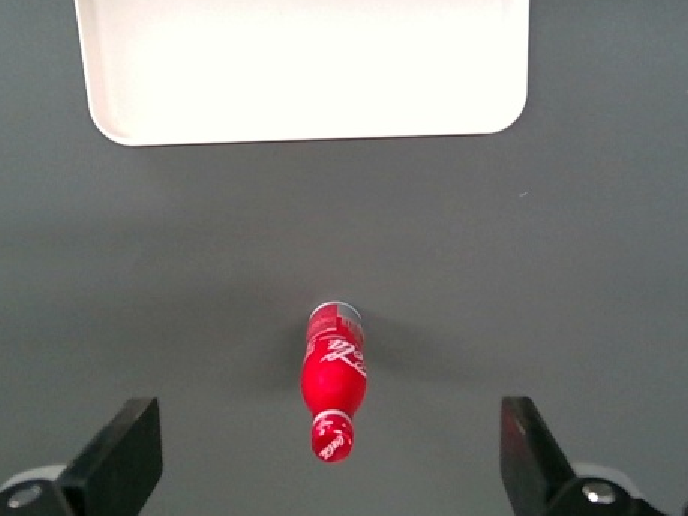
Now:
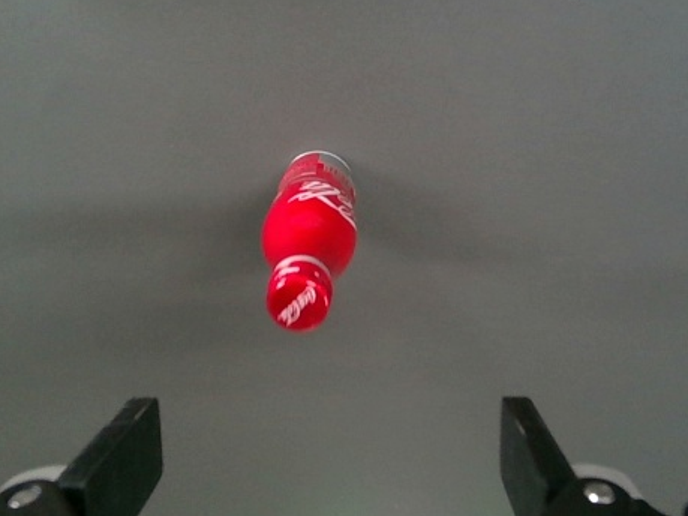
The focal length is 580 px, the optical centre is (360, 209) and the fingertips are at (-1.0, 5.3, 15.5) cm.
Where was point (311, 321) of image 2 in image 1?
[340, 457]
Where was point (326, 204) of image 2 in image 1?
[346, 364]
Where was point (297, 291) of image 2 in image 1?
[332, 439]
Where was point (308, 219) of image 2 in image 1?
[335, 380]
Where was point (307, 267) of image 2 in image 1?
[337, 419]
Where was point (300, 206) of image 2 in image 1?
[329, 366]
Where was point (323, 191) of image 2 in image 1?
[343, 350]
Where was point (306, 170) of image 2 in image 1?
[329, 325]
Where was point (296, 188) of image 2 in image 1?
[324, 346]
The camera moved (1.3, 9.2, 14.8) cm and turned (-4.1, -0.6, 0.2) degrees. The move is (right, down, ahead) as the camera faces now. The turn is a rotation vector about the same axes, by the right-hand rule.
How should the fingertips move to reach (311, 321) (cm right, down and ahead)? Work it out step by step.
In image 1: (340, 457)
Lens distortion: small
With the camera's turn undone = (340, 457) rotated by (4.1, 0.6, -0.2) degrees = (347, 409)
Disparity in y = 409 - 321 = 88 px
Pixels from centre = 409 - 209 = 200 px
Depth = (focal length * move down - pixels from centre * move ahead) / disparity = (580 * 9.2 - 200 * 14.8) / 88 = (5336 - 2960) / 88 = 2376 / 88 = 27.0 cm
Right of the camera = (x - centre x) * depth / focal length = (311 - 360) * 27.0 / 580 = -2.3 cm
Down from the camera = (y - centre y) * depth / focal length = (321 - 209) * 27.0 / 580 = 5.2 cm
Offset = (right, down, depth) - fingertips = (-2.3, 5.2, 27.0) - (-1.0, 5.3, 15.5) = (-1.3, -0.1, 11.5) cm
Is that point where the fingertips would close? no
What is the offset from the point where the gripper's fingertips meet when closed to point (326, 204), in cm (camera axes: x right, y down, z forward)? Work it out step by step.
In image 1: (346, 364)
Lens distortion: small
With the camera's turn undone = (346, 364) rotated by (4.1, 0.6, -0.2) degrees = (353, 320)
Disparity in y = 320 - 204 = 116 px
Pixels from centre = 320 - 209 = 111 px
Depth = (focal length * move down - pixels from centre * move ahead) / disparity = (580 * 9.2 - 111 * 14.8) / 116 = (5336 - 1642.8) / 116 = 3693.2 / 116 = 31.8 cm
Right of the camera = (x - centre x) * depth / focal length = (326 - 360) * 31.8 / 580 = -1.9 cm
Down from the camera = (y - centre y) * depth / focal length = (204 - 209) * 31.8 / 580 = -0.3 cm
Offset = (right, down, depth) - fingertips = (-1.9, -0.3, 31.8) - (-1.0, 5.3, 15.5) = (-0.9, -5.6, 16.3) cm
Is that point where the fingertips would close? no
